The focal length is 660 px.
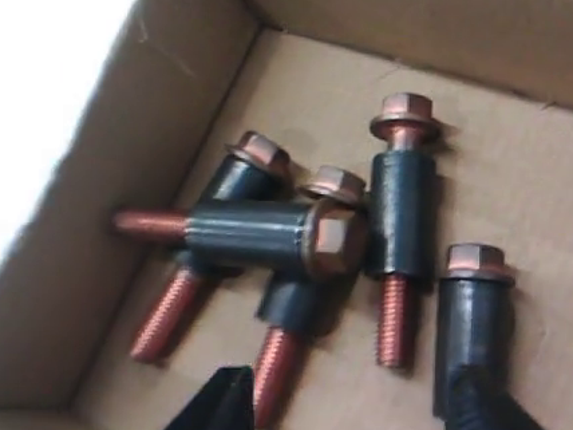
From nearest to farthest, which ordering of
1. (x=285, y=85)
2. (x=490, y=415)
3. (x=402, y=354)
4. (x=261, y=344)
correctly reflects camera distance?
(x=490, y=415) → (x=402, y=354) → (x=261, y=344) → (x=285, y=85)

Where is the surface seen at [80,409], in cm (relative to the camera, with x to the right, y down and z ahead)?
(-6.5, 6.2, 21.8)

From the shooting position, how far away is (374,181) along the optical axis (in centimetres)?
19.2

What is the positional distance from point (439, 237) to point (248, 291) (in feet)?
0.21

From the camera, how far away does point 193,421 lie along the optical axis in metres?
0.10

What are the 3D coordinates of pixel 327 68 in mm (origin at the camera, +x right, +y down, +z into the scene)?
(14, -49, 223)

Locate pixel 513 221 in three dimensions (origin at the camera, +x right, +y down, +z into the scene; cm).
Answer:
(6.6, 0.2, 18.6)

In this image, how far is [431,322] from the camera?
0.18m

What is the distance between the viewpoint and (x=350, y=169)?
0.21 metres

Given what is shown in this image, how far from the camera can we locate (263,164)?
203 millimetres

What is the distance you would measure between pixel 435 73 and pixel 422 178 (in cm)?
4.3

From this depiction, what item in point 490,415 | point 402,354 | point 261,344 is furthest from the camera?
point 261,344

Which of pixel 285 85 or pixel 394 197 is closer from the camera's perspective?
pixel 394 197

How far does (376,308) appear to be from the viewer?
19.4 centimetres

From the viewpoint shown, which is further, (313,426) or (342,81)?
(342,81)

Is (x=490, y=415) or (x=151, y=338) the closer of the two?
(x=490, y=415)

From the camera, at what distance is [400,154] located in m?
0.19

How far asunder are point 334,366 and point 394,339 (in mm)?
25

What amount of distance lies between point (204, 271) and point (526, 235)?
0.10 m

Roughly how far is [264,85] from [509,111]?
8.3 cm

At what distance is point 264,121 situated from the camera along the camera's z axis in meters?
0.23

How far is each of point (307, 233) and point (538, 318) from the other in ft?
0.22

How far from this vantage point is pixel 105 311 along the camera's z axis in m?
0.22
